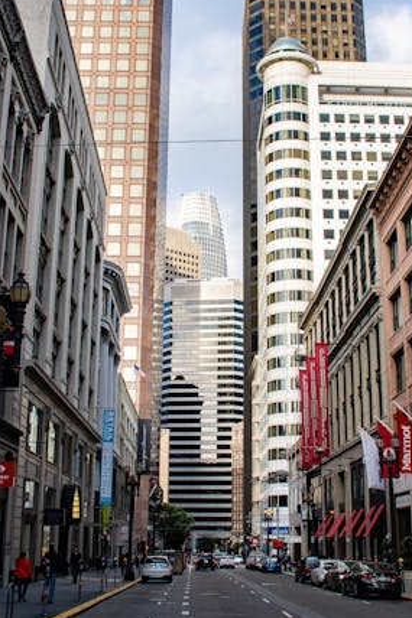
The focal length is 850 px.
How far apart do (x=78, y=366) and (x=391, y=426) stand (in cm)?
2145

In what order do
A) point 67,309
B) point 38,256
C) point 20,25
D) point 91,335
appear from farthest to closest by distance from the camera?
point 91,335
point 67,309
point 38,256
point 20,25

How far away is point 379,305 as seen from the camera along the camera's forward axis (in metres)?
58.1

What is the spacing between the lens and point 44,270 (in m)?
47.0

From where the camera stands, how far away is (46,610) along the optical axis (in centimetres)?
2478

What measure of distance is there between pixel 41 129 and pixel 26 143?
2090 millimetres

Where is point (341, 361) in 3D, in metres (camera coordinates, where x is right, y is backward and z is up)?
(11.51, -72.27, -4.45)

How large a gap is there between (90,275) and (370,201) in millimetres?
21510

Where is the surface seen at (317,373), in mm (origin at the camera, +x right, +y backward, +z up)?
(9923, -76117, -5713)

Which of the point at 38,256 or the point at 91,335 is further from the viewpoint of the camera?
the point at 91,335

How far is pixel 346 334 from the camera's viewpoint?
69146 mm

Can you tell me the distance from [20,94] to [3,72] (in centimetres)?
344

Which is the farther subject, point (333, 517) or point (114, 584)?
point (333, 517)

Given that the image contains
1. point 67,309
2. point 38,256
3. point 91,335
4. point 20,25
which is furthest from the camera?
point 91,335

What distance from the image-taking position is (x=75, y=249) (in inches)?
2271

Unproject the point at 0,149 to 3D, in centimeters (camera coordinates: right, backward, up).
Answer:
(-839, -3476, 654)

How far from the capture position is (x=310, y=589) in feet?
141

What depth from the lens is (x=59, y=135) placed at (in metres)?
47.8

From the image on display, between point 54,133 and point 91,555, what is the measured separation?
35.1 meters

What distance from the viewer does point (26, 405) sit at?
1628 inches

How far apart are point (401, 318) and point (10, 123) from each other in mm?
27264

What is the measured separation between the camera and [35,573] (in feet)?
140

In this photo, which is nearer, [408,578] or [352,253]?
[408,578]
